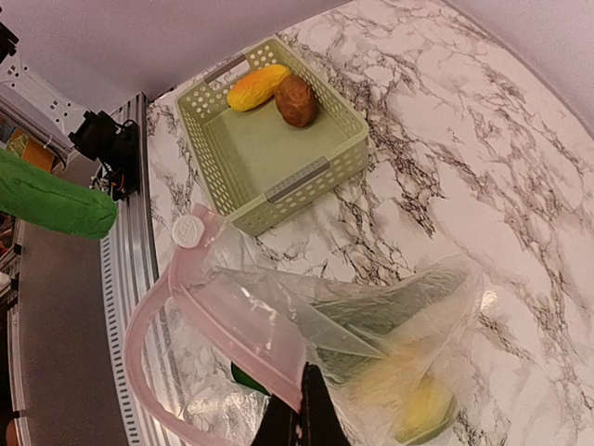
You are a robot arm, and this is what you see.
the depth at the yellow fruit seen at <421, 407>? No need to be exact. 28 centimetres
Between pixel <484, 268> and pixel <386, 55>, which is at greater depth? pixel <386, 55>
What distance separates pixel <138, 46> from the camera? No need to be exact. 61 centimetres
